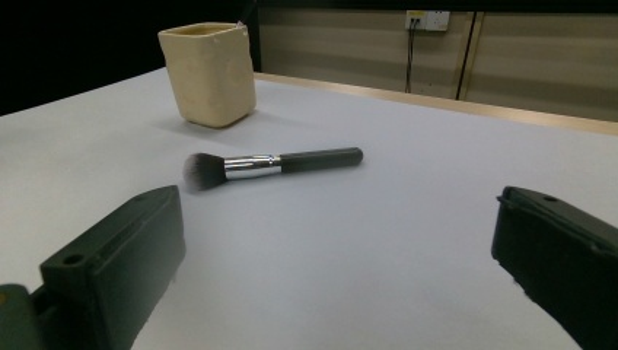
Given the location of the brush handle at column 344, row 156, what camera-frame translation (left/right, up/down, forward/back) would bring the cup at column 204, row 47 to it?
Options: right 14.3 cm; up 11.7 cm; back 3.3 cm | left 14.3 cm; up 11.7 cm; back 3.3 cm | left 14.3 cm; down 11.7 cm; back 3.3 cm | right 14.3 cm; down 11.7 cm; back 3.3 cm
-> right 14.3 cm; down 11.7 cm; back 3.3 cm
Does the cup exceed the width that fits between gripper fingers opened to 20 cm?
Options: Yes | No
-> No
